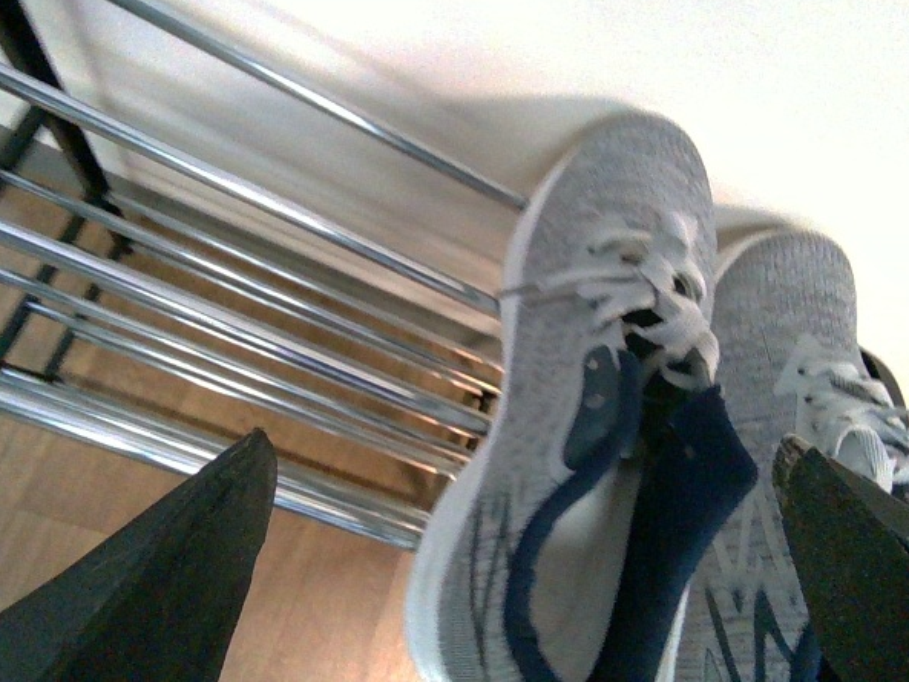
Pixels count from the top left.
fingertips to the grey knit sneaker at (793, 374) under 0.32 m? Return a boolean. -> True
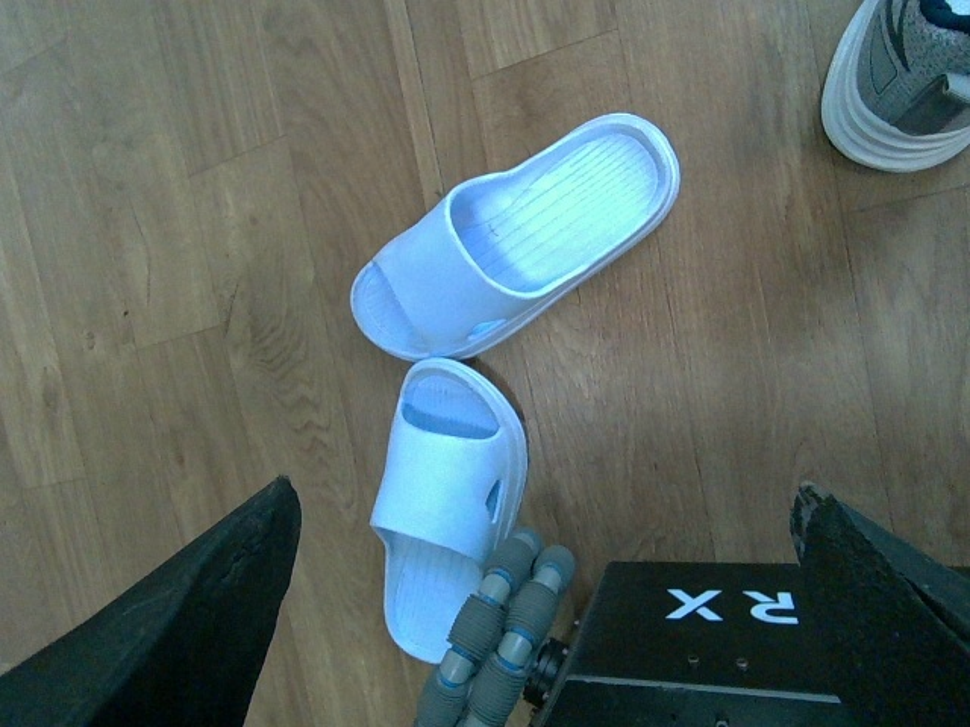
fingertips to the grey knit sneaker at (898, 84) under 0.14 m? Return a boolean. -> False
